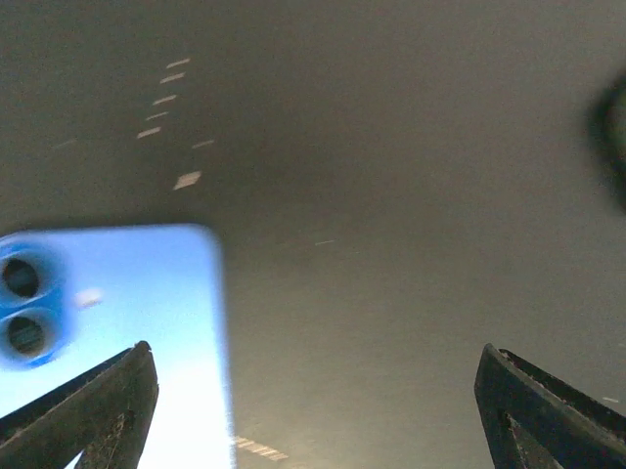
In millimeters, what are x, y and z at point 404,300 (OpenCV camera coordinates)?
(40, 28, 171)

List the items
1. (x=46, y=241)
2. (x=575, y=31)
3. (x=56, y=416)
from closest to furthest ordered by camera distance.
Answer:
(x=56, y=416) < (x=46, y=241) < (x=575, y=31)

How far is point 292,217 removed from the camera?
15.3 centimetres

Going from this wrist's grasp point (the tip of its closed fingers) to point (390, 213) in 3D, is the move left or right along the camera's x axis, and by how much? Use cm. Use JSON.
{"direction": "right", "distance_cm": 3.3}

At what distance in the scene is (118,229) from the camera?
0.414 feet

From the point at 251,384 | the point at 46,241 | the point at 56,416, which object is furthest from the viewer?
the point at 251,384

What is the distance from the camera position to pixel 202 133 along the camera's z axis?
5.51 inches

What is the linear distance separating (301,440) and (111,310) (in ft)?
0.300

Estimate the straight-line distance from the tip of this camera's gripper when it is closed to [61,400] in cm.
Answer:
5.4

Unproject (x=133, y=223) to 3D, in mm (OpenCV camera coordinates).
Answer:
(-63, -5, 133)

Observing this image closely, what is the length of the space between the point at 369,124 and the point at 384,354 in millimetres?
99

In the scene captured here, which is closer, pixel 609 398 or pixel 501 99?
pixel 501 99

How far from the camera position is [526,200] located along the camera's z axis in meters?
0.191

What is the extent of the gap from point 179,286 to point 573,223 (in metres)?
0.199

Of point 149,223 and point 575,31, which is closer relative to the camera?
point 149,223

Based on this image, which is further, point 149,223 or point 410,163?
point 410,163

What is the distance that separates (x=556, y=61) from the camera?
0.637 ft

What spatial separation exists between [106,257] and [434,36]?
16.2cm

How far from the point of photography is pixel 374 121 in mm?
163

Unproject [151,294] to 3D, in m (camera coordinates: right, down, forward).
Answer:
(-0.055, 0.019, 0.129)

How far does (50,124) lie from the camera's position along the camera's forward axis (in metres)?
0.125

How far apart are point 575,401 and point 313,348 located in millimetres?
104

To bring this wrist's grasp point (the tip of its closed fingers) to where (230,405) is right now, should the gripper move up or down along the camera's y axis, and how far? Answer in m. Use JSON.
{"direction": "down", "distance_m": 0.031}

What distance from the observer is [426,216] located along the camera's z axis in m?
0.173

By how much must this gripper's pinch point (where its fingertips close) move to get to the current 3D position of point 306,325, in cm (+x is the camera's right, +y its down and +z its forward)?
(-0.4, 0.3, 6.0)

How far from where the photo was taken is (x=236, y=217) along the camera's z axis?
0.476 ft

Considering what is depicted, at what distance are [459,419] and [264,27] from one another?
0.635 ft
